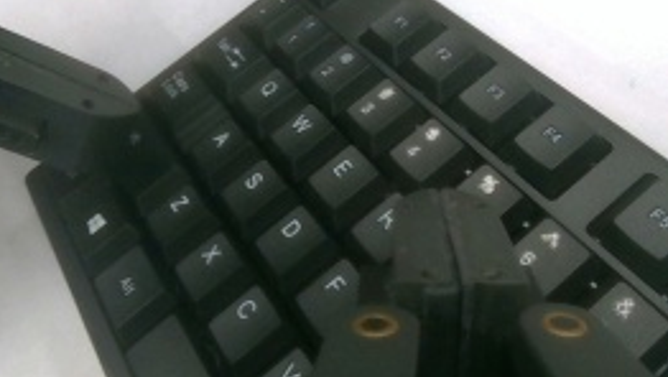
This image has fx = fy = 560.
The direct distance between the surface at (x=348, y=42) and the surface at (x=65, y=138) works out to 8.0 cm.
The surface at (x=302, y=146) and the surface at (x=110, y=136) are 5.7 cm apart.
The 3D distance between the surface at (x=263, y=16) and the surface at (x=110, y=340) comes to 10.2 cm.
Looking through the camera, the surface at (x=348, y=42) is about 16.1 cm away.
